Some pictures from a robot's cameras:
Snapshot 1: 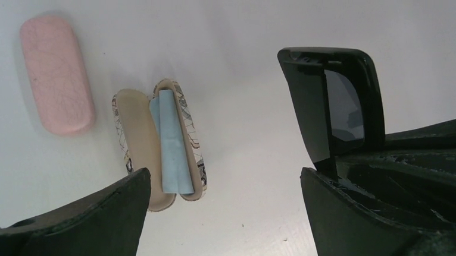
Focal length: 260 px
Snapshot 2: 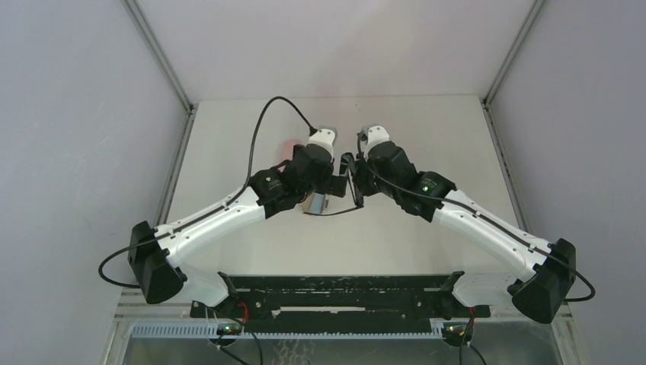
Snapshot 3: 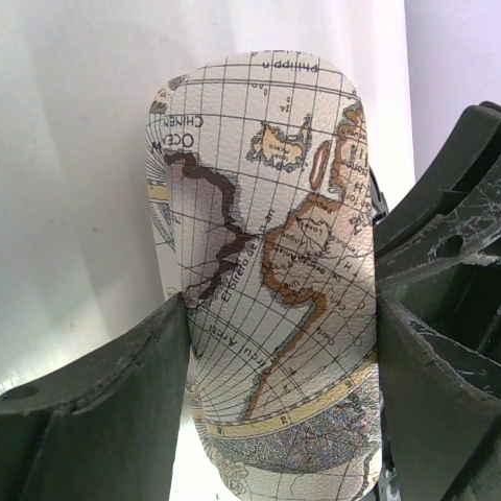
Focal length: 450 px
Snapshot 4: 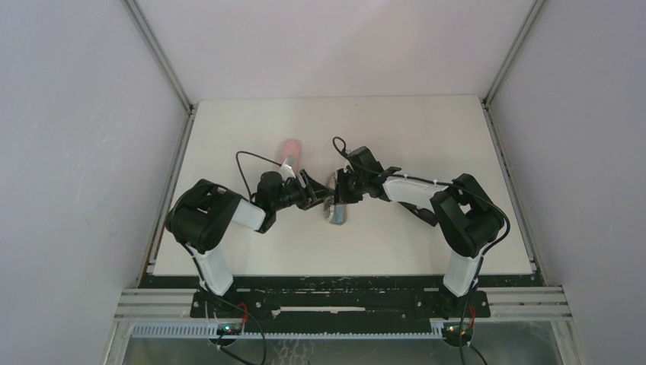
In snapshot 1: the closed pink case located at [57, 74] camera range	31.5 cm
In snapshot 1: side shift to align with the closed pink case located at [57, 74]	Left 21.0 cm
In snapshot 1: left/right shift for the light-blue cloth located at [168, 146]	Left 7.7 cm
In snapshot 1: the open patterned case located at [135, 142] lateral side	Left
